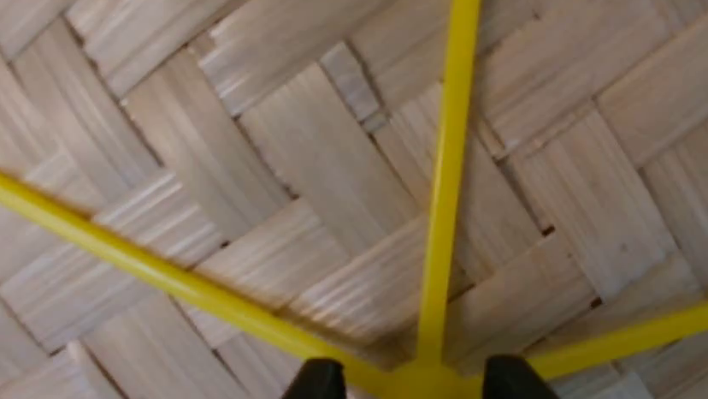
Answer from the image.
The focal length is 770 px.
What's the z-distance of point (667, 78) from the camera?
About 11.1 centimeters
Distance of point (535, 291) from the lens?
About 12.5 centimeters
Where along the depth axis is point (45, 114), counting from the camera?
About 11.7 centimeters
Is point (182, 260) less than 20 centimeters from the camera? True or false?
True
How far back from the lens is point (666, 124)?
About 11.3 centimeters
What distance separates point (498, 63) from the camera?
About 11.1 centimeters
